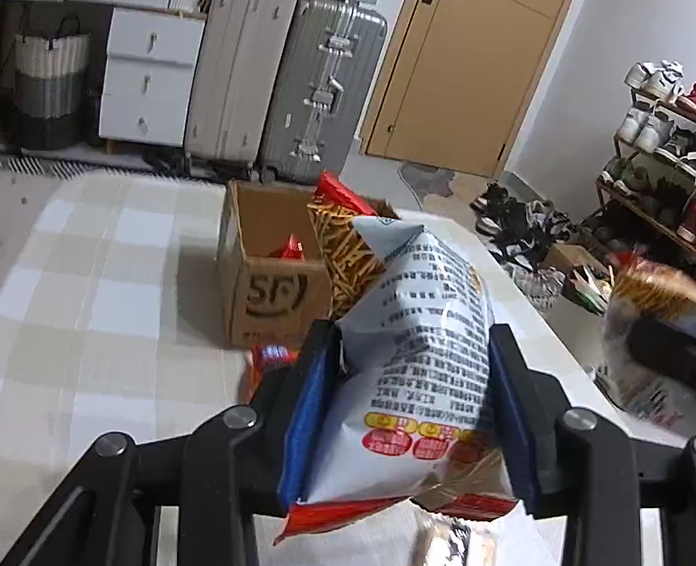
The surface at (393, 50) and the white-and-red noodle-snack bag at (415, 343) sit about 226.0 cm from each other.
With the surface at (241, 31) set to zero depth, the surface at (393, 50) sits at 67.9 cm.
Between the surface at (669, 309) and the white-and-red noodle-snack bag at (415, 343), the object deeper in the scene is the surface at (669, 309).
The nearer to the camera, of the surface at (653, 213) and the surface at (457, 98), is the surface at (653, 213).
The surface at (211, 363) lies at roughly 40.0 cm from the camera.
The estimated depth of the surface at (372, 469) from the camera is 9.0 cm.
